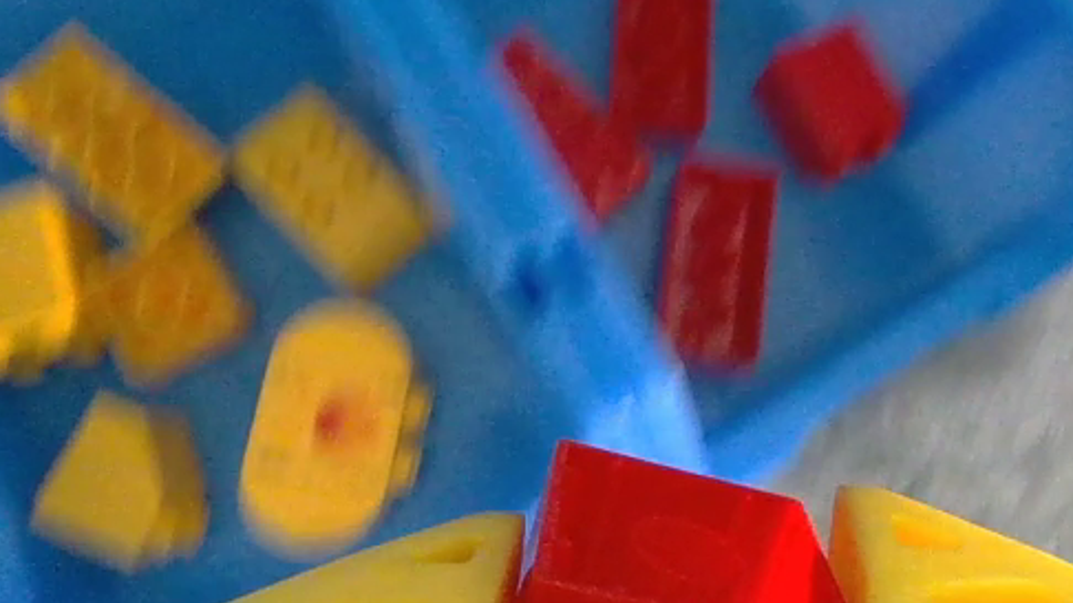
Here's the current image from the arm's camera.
Toward the yellow plastic brick at (338,195): must the glossy red plastic brick at (603,155) shift left or right in the frame?
left

In terms of width, is the yellow plastic brick at (338,195) smaller than 0.6 in?
No

